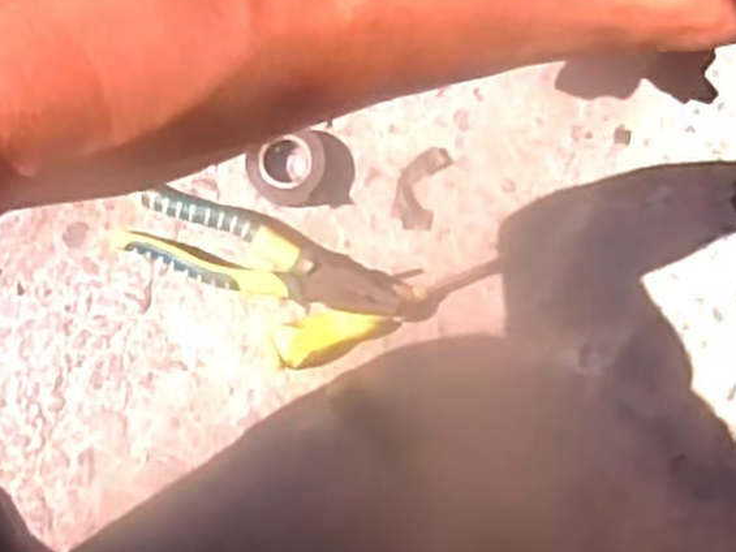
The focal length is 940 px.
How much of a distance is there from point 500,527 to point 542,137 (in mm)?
293

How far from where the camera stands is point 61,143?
286mm

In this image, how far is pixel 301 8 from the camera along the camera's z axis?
299 mm

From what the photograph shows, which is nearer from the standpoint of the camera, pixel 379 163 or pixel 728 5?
pixel 728 5

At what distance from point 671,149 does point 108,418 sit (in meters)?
0.46

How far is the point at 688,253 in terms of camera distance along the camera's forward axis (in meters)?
0.72

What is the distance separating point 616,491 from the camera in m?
0.69

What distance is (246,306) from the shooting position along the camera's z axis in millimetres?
671

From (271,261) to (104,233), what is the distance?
0.12 m

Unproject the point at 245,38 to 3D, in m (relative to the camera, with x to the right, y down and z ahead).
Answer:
(-0.038, -0.074, 0.294)

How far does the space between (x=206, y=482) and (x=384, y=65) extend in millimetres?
421

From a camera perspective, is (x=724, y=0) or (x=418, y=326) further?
(x=418, y=326)

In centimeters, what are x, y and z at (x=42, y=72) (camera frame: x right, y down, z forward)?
(-9.2, -5.8, 27.1)

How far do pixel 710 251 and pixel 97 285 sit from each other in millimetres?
459

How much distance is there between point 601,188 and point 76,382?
405 millimetres

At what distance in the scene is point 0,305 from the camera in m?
0.65

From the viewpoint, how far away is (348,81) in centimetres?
32.0

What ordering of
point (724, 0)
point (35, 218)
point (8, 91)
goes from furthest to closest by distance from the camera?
point (35, 218) → point (724, 0) → point (8, 91)

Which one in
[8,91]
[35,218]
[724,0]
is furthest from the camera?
[35,218]

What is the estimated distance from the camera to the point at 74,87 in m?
0.28

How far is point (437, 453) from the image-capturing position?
2.252 feet

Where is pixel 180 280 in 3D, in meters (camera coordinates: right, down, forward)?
(-0.132, 0.003, 0.668)

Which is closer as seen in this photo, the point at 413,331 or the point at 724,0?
the point at 724,0
